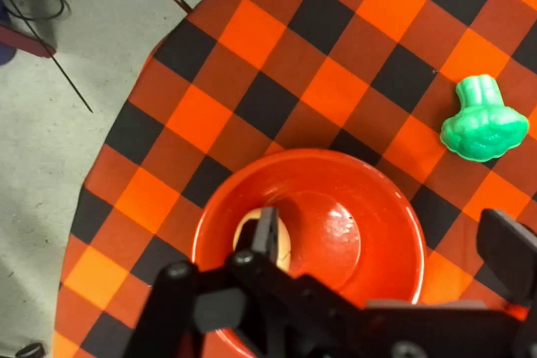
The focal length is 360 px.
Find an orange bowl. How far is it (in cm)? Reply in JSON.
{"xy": [345, 212], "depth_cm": 29.9}
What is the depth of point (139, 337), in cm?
8.4
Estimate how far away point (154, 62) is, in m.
0.290
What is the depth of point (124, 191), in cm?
30.0
